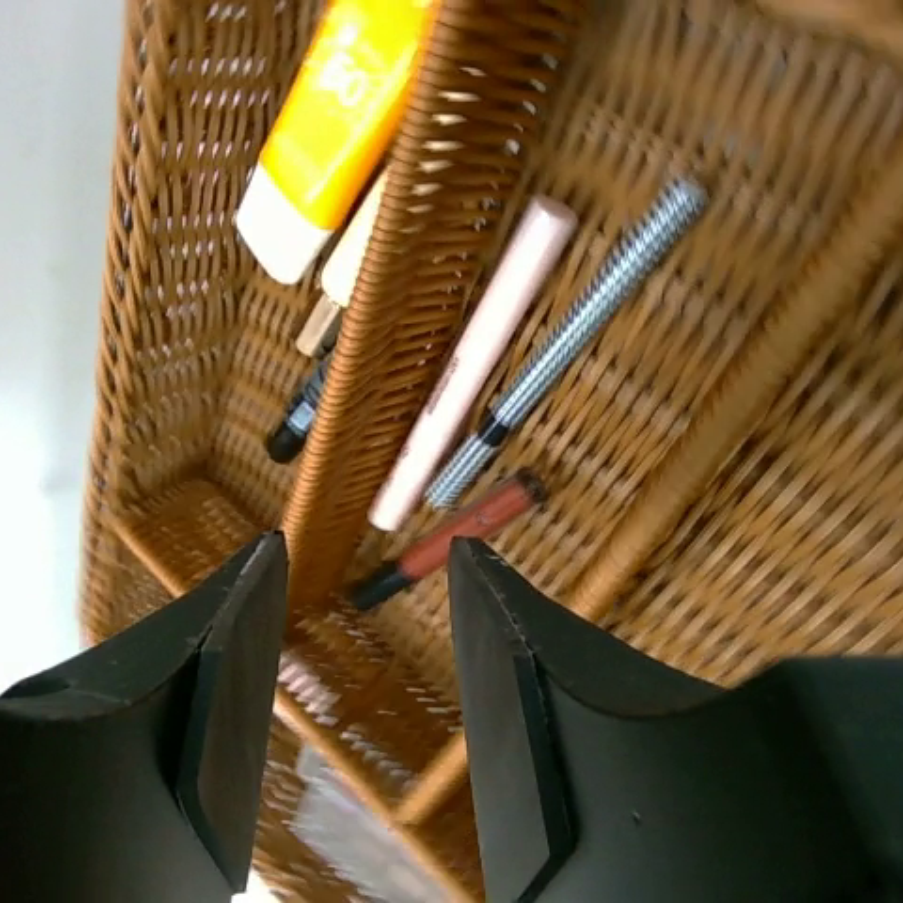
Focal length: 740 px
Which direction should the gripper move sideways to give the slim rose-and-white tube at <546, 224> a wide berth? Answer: left
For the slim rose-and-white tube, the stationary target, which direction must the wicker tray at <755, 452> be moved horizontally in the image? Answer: left
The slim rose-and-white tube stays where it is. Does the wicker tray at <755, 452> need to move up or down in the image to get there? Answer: up
